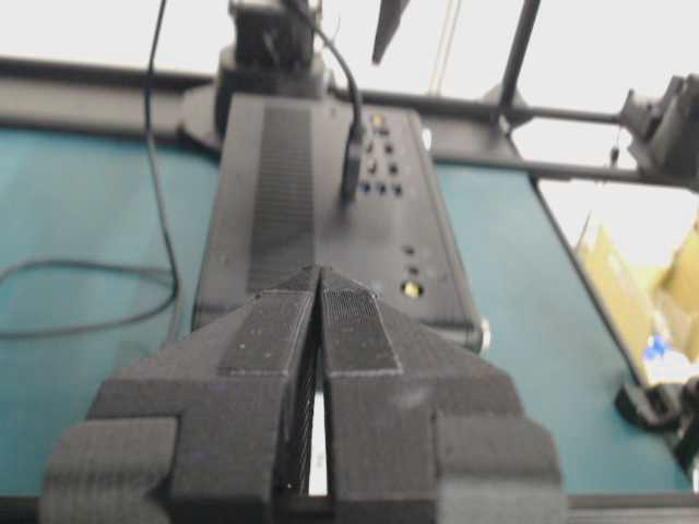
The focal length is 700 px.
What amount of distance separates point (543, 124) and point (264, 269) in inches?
33.75

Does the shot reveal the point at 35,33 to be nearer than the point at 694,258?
Yes

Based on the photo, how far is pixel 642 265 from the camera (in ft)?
6.43

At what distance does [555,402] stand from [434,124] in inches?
20.07

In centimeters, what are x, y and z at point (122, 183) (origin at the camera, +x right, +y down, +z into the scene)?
(-22.1, -7.6, 71.7)

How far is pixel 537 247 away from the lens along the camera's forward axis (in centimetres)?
72.5

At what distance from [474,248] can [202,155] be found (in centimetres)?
32.0

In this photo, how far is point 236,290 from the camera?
0.29m

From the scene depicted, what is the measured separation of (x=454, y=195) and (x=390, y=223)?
46.3 cm

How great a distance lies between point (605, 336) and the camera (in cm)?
62.1

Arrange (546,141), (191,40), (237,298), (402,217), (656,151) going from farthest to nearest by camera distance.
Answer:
(191,40), (546,141), (656,151), (402,217), (237,298)

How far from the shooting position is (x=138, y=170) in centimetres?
74.3

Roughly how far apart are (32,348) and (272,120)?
10.00 inches

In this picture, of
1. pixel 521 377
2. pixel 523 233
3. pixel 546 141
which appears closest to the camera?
pixel 521 377

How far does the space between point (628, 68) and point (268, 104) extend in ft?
5.42

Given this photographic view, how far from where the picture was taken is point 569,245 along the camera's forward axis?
2.416 ft

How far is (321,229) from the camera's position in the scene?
1.087ft

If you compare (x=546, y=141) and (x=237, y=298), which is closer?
(x=237, y=298)

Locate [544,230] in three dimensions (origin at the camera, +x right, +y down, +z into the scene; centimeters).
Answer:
(22.5, -2.9, 75.4)

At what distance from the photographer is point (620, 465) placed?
0.50 meters

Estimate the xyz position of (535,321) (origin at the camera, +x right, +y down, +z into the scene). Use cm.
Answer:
(17.8, 5.7, 62.2)

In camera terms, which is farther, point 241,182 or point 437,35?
point 437,35

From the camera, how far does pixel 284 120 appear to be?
423mm
